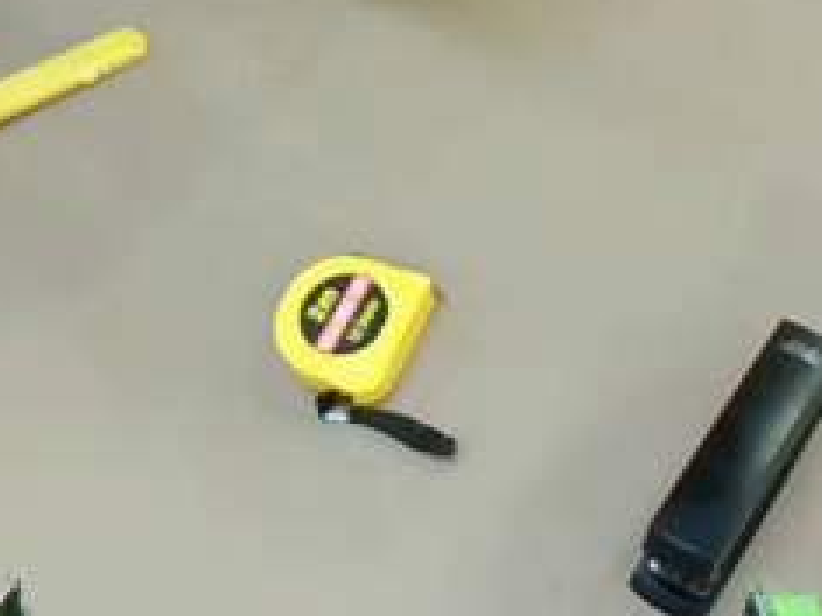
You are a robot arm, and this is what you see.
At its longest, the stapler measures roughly 11.9 centimetres.
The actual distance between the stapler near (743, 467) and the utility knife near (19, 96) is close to 41.1 centimetres.
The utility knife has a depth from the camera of 64.8 centimetres.
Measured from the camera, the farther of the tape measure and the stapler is the tape measure.
